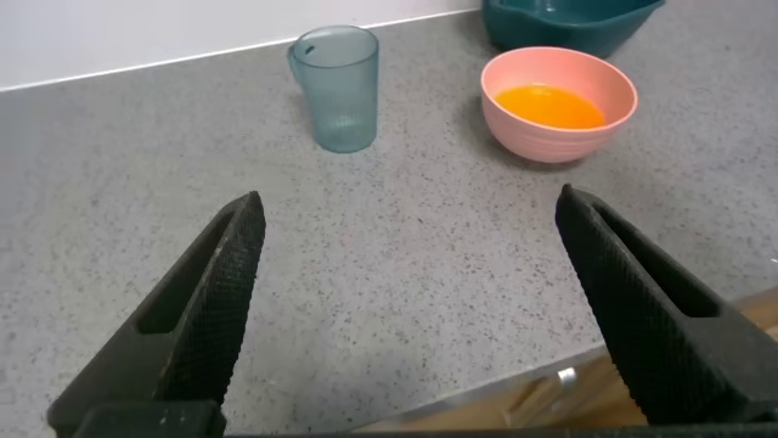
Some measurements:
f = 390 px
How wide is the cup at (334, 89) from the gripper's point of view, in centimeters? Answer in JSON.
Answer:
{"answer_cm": 7.4}
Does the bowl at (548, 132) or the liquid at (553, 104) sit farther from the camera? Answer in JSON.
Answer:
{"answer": "liquid"}
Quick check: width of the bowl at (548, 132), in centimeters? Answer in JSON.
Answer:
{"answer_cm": 14.2}
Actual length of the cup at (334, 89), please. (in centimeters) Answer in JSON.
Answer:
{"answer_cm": 13.0}
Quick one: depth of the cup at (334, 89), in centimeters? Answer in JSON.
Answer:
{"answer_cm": 36.8}
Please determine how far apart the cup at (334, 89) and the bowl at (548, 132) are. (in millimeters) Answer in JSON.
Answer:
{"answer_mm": 198}
